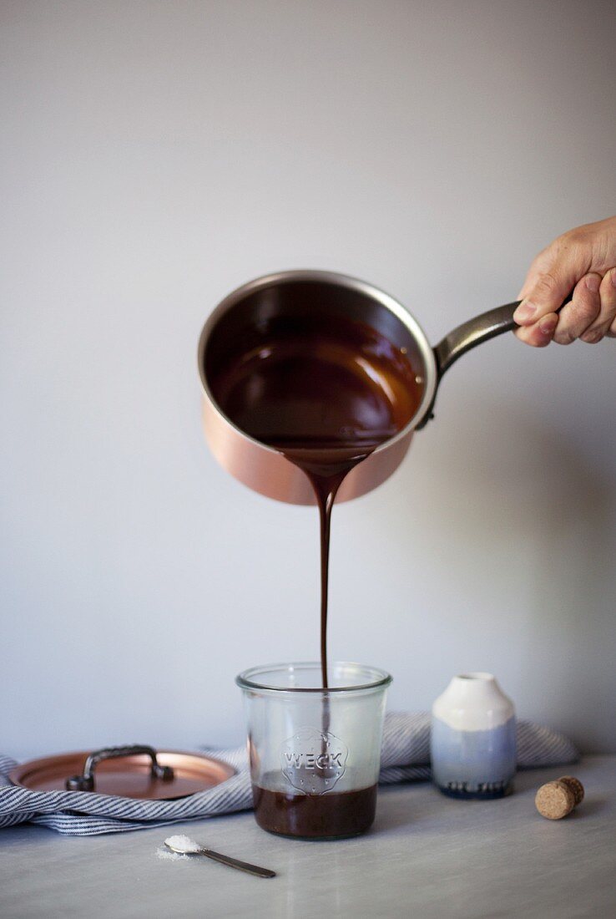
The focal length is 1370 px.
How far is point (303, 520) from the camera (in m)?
1.07
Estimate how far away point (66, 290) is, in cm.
105.2
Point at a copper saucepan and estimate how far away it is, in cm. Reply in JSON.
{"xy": [347, 304], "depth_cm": 97.1}
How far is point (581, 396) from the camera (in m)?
1.10
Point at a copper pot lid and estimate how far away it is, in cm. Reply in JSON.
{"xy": [124, 773], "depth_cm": 98.8}
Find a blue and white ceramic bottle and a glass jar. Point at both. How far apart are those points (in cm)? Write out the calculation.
Blue and white ceramic bottle: pixel (474, 738), depth ≈ 93.8 cm
Glass jar: pixel (315, 747), depth ≈ 85.3 cm
Offset across the image ≈ 11.0 cm
Depth offset = 93.8 − 85.3 = 8.5 cm
Straight-line distance = √(offset across the image² + depth offset²) = √(11.0² + 8.5²) = 13.9 cm
